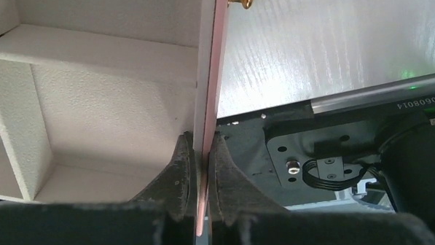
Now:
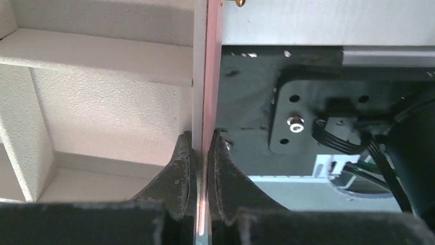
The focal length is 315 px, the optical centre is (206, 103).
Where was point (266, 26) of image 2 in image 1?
[237, 101]
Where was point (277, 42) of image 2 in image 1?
[251, 109]
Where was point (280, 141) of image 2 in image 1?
[289, 180]
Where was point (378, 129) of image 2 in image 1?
[371, 158]
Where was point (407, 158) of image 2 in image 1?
moved
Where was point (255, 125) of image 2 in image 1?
[263, 170]
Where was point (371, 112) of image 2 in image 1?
[357, 146]
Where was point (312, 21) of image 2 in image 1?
[272, 89]
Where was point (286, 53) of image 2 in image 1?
[263, 116]
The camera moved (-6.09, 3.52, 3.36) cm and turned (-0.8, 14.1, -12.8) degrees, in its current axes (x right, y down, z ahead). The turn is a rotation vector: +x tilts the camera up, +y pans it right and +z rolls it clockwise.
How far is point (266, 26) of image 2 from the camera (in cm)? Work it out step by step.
Match in image 1: (237, 101)
Lens distortion: small
Without the rotation = (237, 101) rotated by (0.8, -14.1, 12.8) degrees = (160, 95)
Parallax in x = 160 - 266 = -106 px
Pixels from centre = 160 - 206 = -46 px
Depth = (focal length * move right - pixels from centre * move ahead) / parallax = (315 * (-6.09) - (-46) * 3.36) / (-106) = (-1918.35 - (-154.56)) / (-106) = -1763.79 / (-106) = 16.6 cm
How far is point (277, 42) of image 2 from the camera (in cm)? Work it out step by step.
Match in image 1: (251, 109)
Lens distortion: small
Without the rotation = (251, 109) rotated by (0.8, -14.1, 12.8) degrees = (172, 106)
Parallax in x = 172 - 277 = -105 px
Pixels from centre = 172 - 206 = -34 px
Depth = (focal length * move right - pixels from centre * move ahead) / parallax = (315 * (-6.09) - (-34) * 3.36) / (-105) = (-1918.35 - (-114.24)) / (-105) = -1804.11 / (-105) = 17.2 cm
